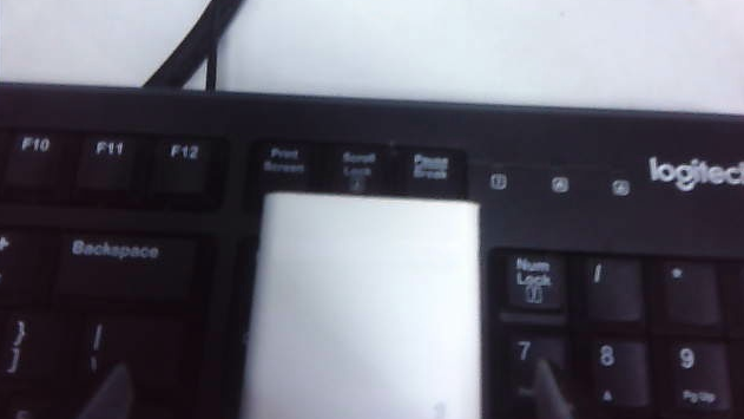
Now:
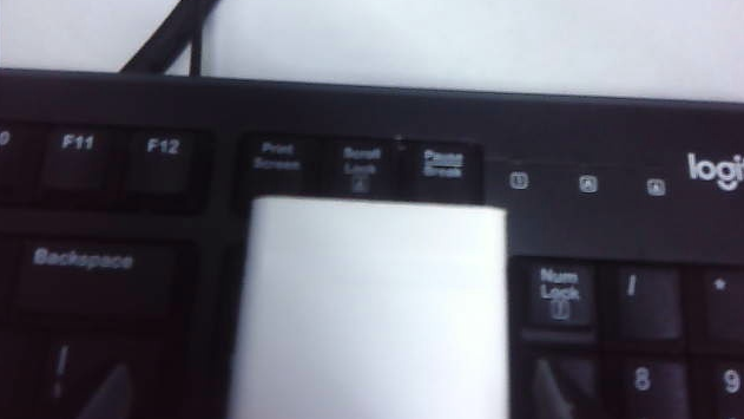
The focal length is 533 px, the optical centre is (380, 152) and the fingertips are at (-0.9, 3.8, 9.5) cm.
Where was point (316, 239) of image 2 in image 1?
[318, 227]
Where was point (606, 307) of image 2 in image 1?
[575, 293]
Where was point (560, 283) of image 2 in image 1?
[534, 272]
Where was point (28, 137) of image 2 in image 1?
[65, 144]
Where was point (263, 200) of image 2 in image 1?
[274, 195]
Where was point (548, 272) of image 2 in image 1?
[523, 261]
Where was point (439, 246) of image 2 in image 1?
[421, 233]
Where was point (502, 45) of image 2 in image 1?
[487, 61]
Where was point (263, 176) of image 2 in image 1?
[272, 177]
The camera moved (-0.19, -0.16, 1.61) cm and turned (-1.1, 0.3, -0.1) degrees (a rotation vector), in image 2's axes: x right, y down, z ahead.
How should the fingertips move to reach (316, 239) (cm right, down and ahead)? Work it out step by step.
Match in image 1: (318, 227)
Lens distortion: small
With the camera's turn undone = (318, 227) rotated by (1.1, -0.3, 0.1) degrees = (315, 217)
Parallax in y = 217 - 239 = -22 px
Pixels from centre = 217 - 152 = 65 px
Depth = (focal length · move down - pixels from centre · move ahead) / parallax = (533 · (-0.16) - 65 · 1.61) / (-22) = (-85.28 - 104.65) / (-22) = -189.93 / (-22) = 8.6 cm
Right of the camera = (x - centre x) · depth / focal length = (316 - 380) · 8.6 / 533 = -1.0 cm
Down from the camera = (y - centre y) · depth / focal length = (239 - 152) · 8.6 / 533 = 1.4 cm
From the fingertips = (right, down, depth) - fingertips = (-1.0, 1.4, 8.6) - (-0.9, 3.8, 9.5) = (-0.1, -2.4, -0.9) cm
Would the fingertips close on that exact spot? no
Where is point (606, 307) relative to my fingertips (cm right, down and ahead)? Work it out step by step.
Match in image 1: (575, 293)
Lens distortion: small
With the camera's turn undone = (575, 293) rotated by (1.1, -0.3, 0.1) degrees = (571, 282)
Parallax in x = 571 - 606 = -35 px
Pixels from centre = 571 - 380 = 191 px
Depth = (focal length · move right - pixels from centre · move ahead) / parallax = (533 · (-0.19) - 191 · 1.61) / (-35) = (-101.27 - 307.51) / (-35) = -408.78 / (-35) = 11.7 cm
Right of the camera = (x - centre x) · depth / focal length = (606 - 380) · 11.7 / 533 = 5.0 cm
Down from the camera = (y - centre y) · depth / focal length = (307 - 152) · 11.7 / 533 = 3.4 cm
From the fingertips = (right, down, depth) - fingertips = (5.0, 3.4, 11.7) - (-0.9, 3.8, 9.5) = (5.9, -0.4, 2.2) cm
Would the fingertips close on that exact spot? no
